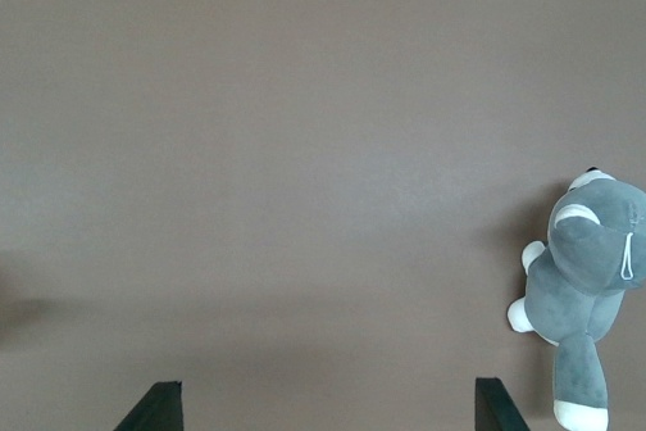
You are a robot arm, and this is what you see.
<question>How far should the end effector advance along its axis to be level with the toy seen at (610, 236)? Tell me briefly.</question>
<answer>Looks like 303 millimetres.</answer>
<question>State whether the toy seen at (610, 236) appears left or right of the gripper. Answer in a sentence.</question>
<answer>For the toy seen at (610, 236), it's right.</answer>
